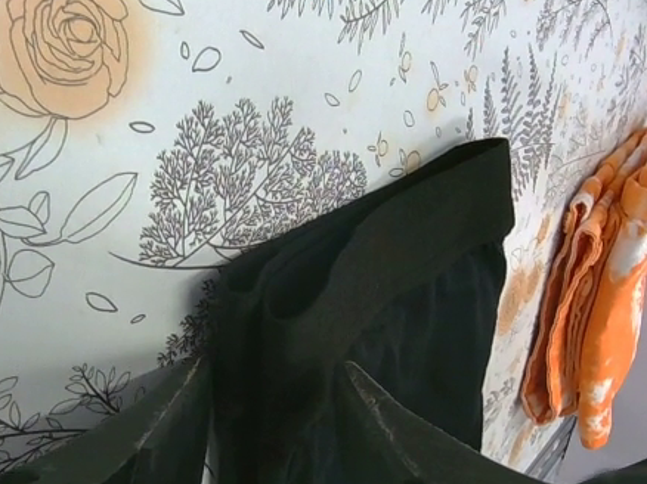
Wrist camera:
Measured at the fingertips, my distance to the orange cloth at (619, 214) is 36.9 centimeters.
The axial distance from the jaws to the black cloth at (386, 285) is 4.5 centimeters.
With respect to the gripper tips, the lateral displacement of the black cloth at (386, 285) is 3.8 centimeters right.
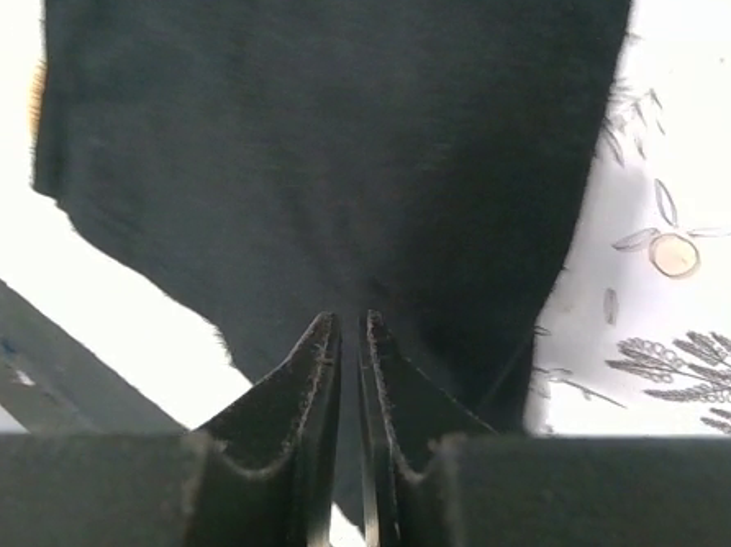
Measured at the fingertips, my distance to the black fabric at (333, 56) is 6.5 centimeters.
